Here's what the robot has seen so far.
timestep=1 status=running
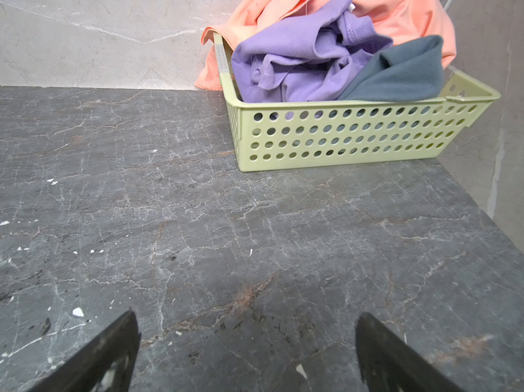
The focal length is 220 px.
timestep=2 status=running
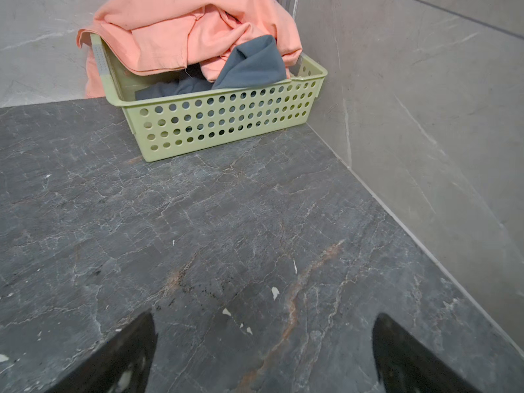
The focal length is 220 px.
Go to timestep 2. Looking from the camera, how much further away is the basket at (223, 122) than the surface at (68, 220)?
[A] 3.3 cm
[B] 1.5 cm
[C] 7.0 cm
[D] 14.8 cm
C
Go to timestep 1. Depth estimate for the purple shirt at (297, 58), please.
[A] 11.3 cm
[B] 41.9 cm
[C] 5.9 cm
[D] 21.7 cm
D
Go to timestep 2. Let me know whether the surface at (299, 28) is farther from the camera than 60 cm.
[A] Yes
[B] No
B
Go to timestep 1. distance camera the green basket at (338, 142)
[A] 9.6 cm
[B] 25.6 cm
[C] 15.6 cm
B
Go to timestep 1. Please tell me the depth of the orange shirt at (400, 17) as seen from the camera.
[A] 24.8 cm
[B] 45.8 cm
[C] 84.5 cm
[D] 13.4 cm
A
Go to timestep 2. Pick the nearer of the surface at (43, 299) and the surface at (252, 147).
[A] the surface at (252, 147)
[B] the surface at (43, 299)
B
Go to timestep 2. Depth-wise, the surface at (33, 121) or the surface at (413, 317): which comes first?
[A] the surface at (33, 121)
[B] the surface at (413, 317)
B
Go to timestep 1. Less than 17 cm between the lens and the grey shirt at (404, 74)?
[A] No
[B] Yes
A
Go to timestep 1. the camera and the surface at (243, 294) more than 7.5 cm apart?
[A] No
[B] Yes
B
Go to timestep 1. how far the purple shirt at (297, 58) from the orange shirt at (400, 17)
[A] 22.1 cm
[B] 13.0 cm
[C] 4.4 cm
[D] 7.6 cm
B
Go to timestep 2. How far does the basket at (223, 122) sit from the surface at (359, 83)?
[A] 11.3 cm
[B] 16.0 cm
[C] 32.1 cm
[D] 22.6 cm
D
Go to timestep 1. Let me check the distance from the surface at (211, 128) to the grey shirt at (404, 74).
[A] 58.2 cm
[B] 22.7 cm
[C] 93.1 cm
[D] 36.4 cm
B
